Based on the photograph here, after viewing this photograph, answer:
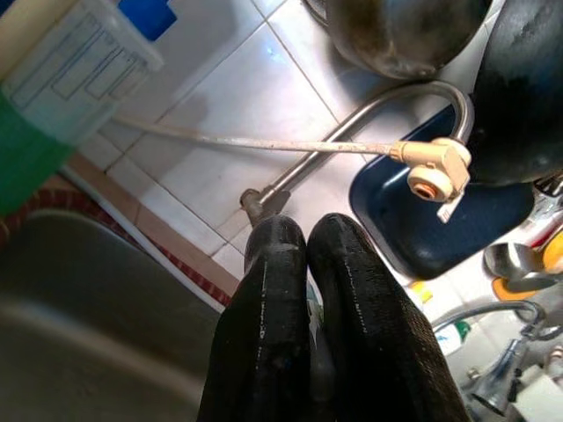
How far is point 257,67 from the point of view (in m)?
0.428

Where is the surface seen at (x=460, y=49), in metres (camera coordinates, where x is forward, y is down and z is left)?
(0.372, -0.172, -0.189)

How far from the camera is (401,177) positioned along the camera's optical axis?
1.649ft

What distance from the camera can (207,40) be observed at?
400 millimetres

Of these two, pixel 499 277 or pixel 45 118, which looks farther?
pixel 499 277

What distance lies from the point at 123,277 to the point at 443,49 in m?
0.432

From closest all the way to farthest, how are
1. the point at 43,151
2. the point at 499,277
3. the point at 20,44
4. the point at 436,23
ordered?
the point at 20,44
the point at 43,151
the point at 436,23
the point at 499,277

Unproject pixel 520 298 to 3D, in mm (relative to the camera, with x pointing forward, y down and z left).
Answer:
(706, 179, -480)

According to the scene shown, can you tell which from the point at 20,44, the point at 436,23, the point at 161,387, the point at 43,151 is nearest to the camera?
the point at 20,44

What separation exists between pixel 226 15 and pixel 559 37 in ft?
1.092

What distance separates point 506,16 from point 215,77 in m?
0.312

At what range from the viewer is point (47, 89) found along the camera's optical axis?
214mm

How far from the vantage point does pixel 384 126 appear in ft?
1.672

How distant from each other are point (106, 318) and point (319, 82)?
401 mm

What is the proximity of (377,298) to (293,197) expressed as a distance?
0.464m

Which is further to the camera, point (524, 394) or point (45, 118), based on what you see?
point (524, 394)

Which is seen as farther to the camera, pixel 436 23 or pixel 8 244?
pixel 436 23

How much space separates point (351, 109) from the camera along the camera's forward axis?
0.486 metres

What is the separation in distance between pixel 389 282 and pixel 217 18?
0.410 metres

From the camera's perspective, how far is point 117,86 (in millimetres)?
227

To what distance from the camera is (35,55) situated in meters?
0.211

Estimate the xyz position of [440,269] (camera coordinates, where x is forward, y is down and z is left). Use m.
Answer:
(0.609, 0.103, -0.273)

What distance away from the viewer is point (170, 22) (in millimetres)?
236
